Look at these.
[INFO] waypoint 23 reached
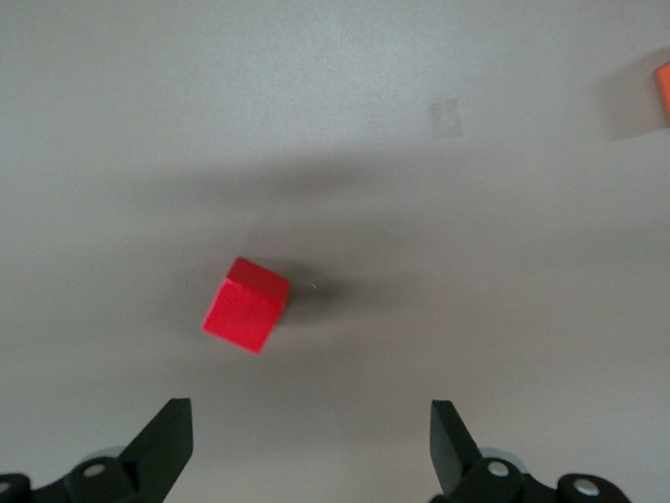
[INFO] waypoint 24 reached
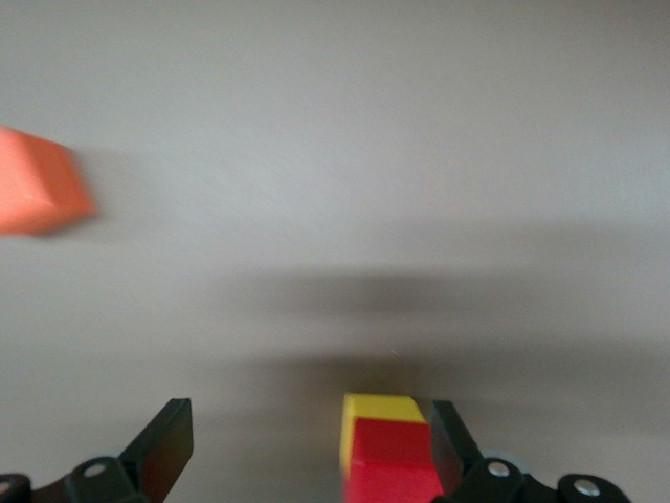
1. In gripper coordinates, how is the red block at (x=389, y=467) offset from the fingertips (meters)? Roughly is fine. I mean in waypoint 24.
0.04 metres right / 0.05 metres down / 0.04 metres forward.
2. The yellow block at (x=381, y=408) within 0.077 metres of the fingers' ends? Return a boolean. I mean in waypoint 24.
False
